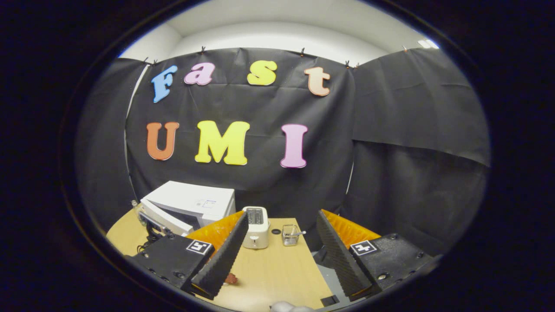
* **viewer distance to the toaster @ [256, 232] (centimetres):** 48.8
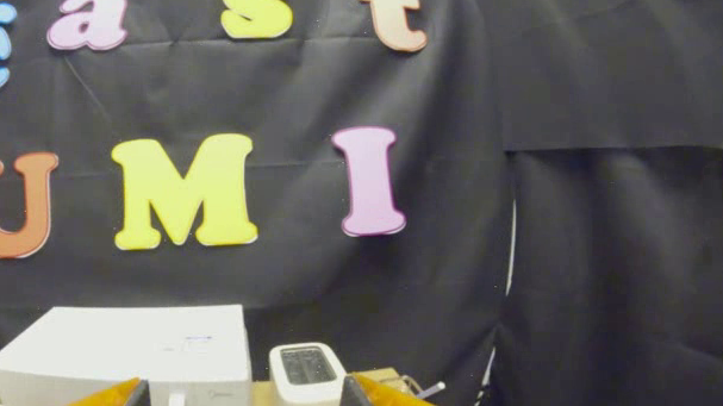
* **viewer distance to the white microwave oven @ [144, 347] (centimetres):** 47.1
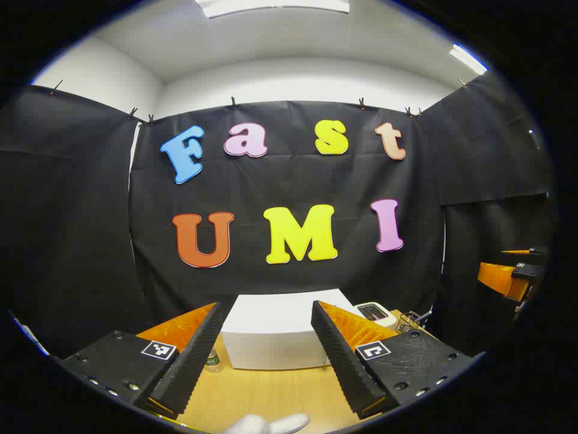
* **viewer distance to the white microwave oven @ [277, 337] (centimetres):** 40.3
